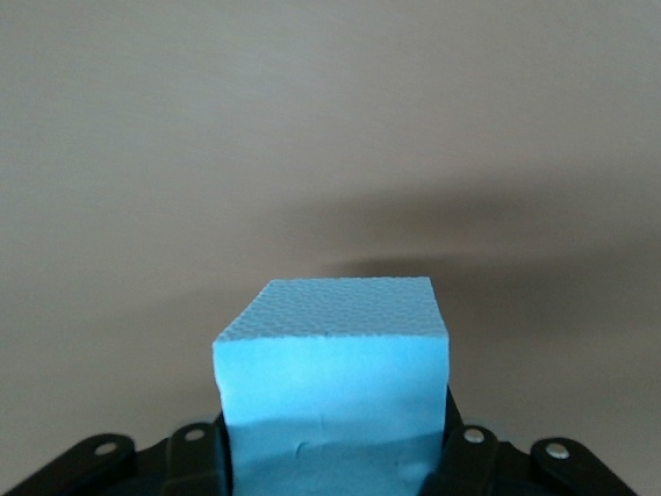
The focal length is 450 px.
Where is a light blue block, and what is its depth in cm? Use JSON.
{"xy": [331, 368], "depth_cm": 12.2}
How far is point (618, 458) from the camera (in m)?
0.28
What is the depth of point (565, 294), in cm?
26.2
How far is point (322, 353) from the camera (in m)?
0.12
